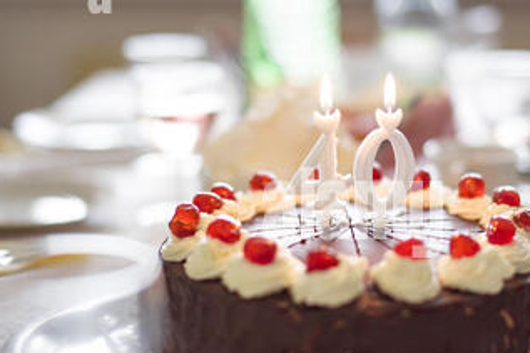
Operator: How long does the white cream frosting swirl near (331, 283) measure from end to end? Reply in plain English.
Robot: 4.4 cm or so.
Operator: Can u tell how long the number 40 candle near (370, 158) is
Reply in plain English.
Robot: It measures roughly 9.7 cm.
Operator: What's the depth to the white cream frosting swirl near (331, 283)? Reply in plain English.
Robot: About 83.5 cm.
